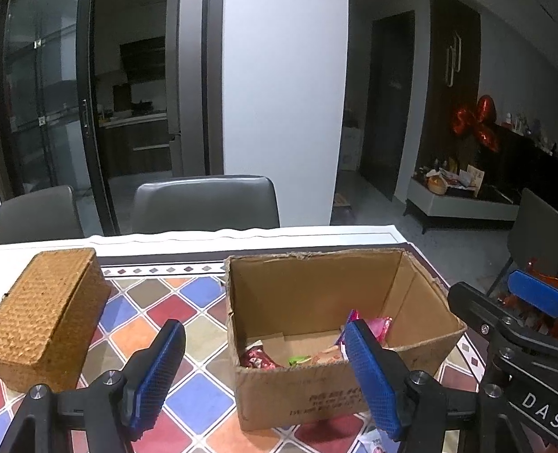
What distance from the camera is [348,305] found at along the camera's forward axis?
1.200 ft

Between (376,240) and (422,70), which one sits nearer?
(376,240)

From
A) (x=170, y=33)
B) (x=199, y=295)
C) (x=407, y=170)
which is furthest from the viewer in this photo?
(x=407, y=170)

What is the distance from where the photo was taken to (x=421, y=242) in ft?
6.853

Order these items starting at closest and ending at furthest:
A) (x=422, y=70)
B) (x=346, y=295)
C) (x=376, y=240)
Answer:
(x=346, y=295) → (x=376, y=240) → (x=422, y=70)

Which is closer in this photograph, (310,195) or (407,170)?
(310,195)

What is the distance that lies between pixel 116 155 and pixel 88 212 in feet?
6.085

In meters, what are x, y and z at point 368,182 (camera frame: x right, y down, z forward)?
(1.102, -0.549, 3.251)

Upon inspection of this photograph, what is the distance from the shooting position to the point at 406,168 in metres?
2.471

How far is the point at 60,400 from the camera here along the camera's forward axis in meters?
0.053

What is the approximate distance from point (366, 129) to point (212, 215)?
3198 millimetres

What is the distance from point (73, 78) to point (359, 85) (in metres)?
3.200

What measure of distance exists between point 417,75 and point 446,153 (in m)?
0.784

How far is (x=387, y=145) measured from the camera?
285.6 centimetres

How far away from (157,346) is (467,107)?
2.923m

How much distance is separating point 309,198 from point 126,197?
2011 millimetres

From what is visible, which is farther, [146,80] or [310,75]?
[146,80]

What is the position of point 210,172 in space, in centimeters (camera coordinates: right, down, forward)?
(-34.5, -27.8, 135.5)

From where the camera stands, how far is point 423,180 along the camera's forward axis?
2.189m

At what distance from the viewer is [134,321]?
0.384 metres

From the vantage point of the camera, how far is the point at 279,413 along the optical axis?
0.740 ft

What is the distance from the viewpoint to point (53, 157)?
1.204 meters

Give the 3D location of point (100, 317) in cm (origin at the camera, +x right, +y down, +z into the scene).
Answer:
(-30.6, 15.0, 38.0)
